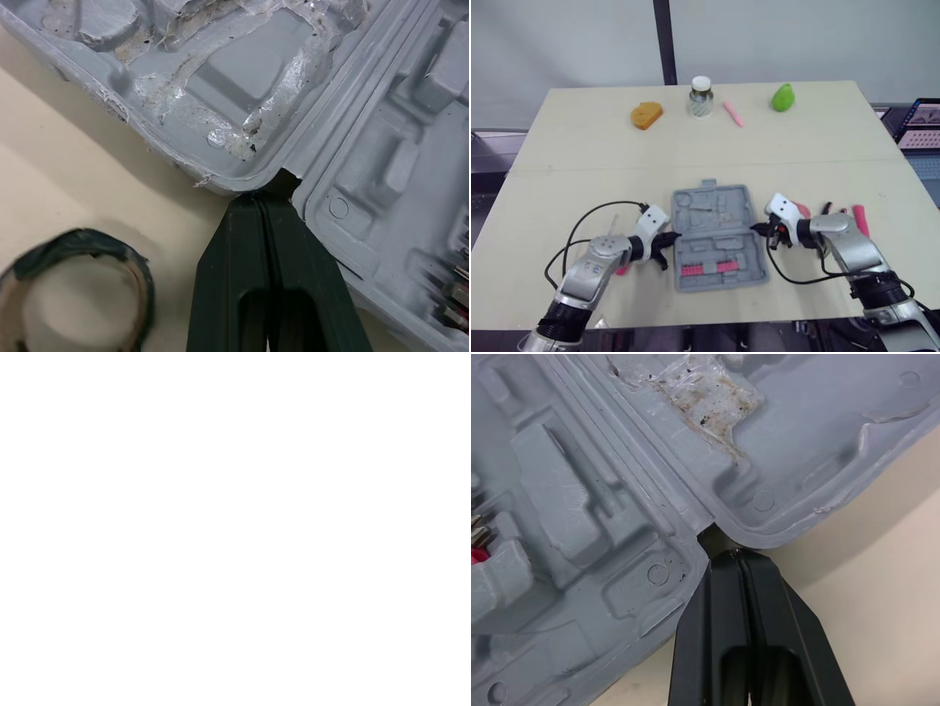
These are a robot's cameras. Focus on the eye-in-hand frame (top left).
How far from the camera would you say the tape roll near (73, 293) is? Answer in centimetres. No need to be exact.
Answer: I'd estimate 8 centimetres.
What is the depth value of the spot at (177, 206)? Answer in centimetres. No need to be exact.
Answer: Somewhere near 10 centimetres.
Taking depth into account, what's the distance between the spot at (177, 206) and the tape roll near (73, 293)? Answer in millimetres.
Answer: 40 millimetres or so.
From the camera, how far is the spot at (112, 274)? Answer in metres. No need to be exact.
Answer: 0.09 metres or so.
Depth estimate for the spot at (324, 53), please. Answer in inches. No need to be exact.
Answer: Somewhere near 5 inches.
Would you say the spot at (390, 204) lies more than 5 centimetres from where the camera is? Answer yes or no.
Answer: Yes
